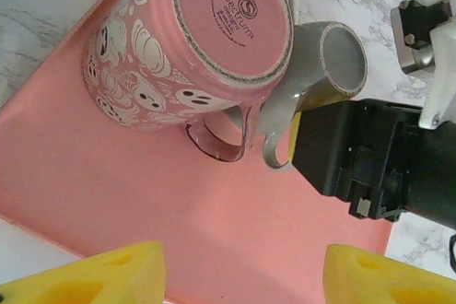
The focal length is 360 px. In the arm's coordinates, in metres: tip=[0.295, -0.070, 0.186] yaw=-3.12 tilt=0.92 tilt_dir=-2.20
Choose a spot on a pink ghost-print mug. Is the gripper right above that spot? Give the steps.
Pink ghost-print mug: pixel (161, 51)
Going straight down, the gripper lands at: (79, 228)
Error right in the image ≈ 0.004 m
Error up in the image ≈ 0.083 m
Image right, in the arm's axes = (cos(yaw), sin(yaw)) = (cos(-3.12), sin(-3.12)) = (-1.000, -0.022)
Image up, in the arm's axes = (-sin(yaw), cos(yaw)) = (0.022, -1.000)
Move = error right · image right + error up · image up = 0.004 · (-1.000, -0.022) + 0.083 · (0.022, -1.000) = (-0.002, -0.083) m
New position = tip + move = (0.295, -0.070) + (-0.002, -0.083) = (0.293, -0.153) m
Distance to move = √((-0.002)² + (-0.083)²) = 0.083 m
Lined up (within 0.02 m)? 0.083 ≥ 0.02, so no
